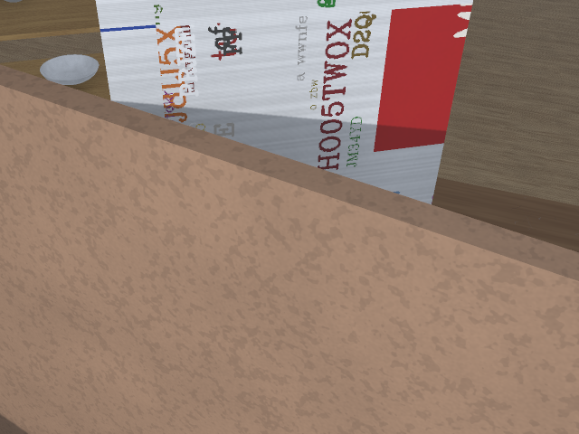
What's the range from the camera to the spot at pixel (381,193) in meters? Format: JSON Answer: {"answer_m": 0.106}
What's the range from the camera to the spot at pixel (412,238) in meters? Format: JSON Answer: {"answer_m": 0.102}
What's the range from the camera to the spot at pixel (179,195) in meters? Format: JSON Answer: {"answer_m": 0.122}
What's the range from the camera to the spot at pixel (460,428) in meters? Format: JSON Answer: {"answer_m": 0.120}
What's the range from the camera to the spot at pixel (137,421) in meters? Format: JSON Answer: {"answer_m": 0.183}
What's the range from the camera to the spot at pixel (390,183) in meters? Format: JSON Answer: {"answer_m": 0.157}
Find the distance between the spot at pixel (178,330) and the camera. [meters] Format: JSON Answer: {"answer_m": 0.147}
